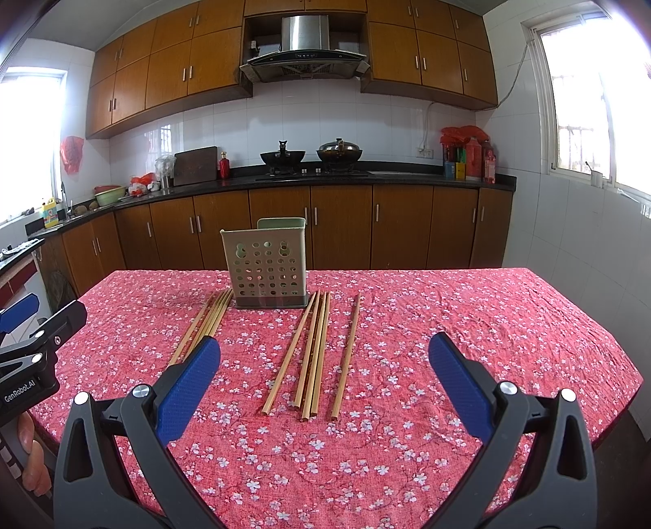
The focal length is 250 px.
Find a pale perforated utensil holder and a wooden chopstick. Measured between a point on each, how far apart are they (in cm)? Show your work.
Pale perforated utensil holder: at (265, 259), depth ≈ 38.5 cm
Wooden chopstick: at (324, 333), depth ≈ 35.8 cm
Offset across the image ≈ 14.2 cm
Depth offset = 38.5 − 35.8 = 2.7 cm
Distance = √(offset across the image² + depth offset²) = √(14.2² + 2.7²) = 14.5 cm
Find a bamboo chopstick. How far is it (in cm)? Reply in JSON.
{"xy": [301, 324], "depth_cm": 37.3}
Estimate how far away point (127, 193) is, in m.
1.731
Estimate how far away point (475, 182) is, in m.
1.494
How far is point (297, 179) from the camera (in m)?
1.439
